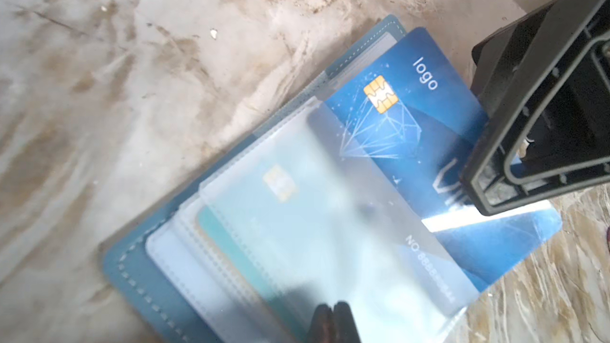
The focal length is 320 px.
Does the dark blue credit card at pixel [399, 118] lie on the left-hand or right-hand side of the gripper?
Right
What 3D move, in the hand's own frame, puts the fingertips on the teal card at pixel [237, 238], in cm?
2.7 centimeters to the left, 2.1 centimeters up, 1.3 centimeters forward
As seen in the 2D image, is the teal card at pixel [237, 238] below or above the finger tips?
Above
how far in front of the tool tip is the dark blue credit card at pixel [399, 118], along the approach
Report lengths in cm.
4.6 centimeters
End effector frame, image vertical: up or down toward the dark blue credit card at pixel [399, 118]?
Up
